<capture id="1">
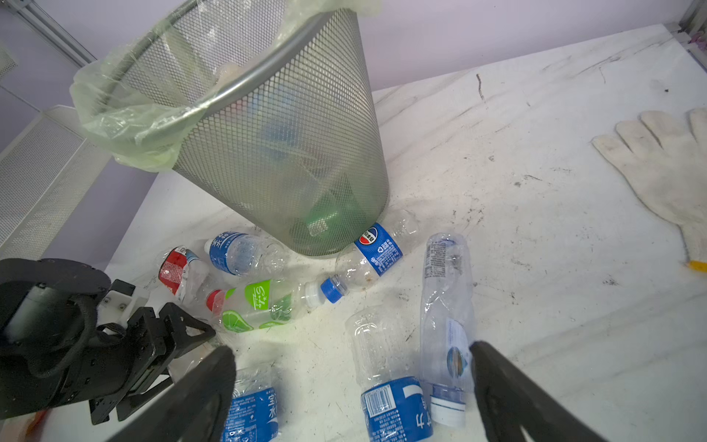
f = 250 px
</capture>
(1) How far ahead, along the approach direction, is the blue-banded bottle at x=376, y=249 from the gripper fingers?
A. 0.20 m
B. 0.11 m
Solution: A
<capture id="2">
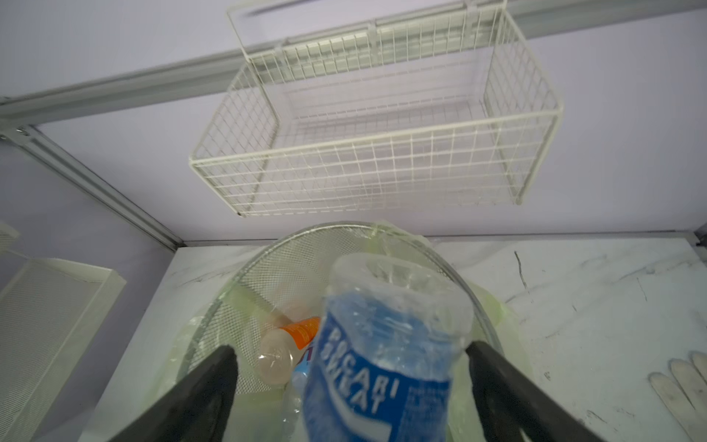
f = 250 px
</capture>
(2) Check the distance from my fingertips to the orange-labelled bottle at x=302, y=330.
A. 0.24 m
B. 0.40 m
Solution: A
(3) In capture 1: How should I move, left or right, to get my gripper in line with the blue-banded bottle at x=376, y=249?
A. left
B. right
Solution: B
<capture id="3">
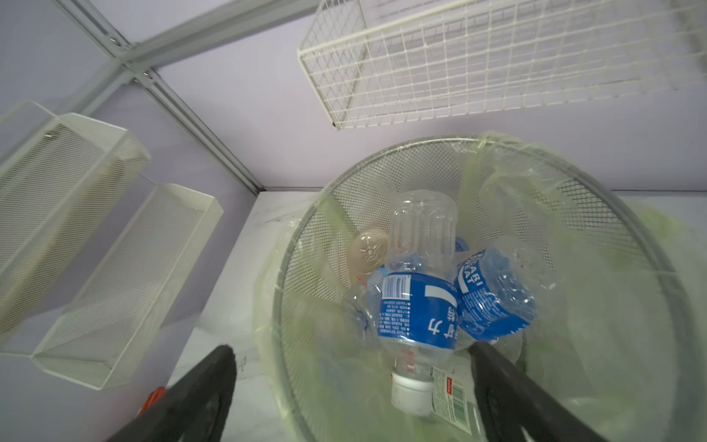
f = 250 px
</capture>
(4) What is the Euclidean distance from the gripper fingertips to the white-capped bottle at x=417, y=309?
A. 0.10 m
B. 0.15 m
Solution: A
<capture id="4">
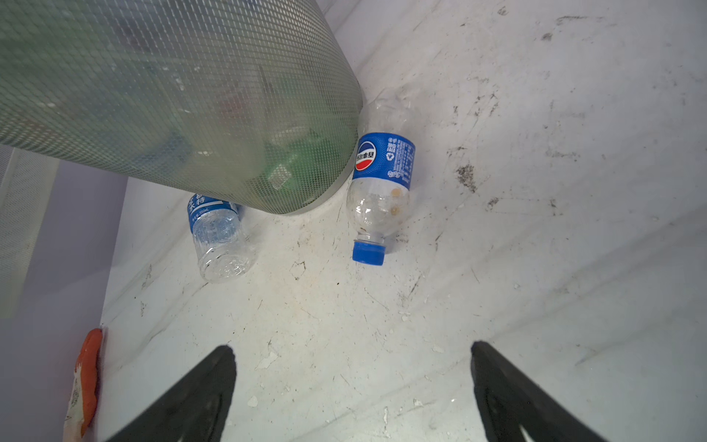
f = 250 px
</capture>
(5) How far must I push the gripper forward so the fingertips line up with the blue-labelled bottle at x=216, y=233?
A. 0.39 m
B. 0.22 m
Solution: B
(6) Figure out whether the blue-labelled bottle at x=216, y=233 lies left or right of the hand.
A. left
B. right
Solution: A
